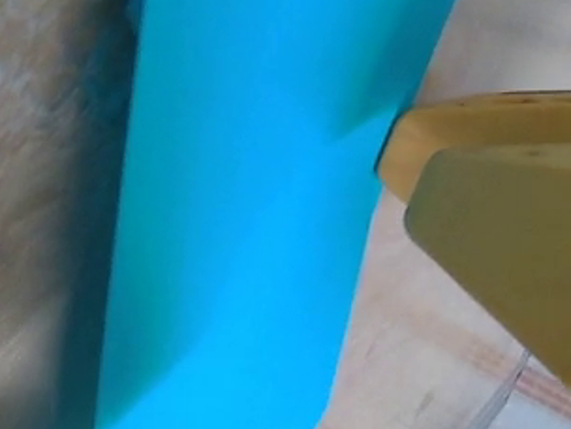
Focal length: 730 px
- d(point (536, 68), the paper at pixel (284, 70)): 154 mm
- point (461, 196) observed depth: 121 mm
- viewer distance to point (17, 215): 74 mm
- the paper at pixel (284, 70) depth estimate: 108 mm
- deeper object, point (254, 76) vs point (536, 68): Point (536, 68)
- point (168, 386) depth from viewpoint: 119 mm
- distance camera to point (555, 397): 738 mm
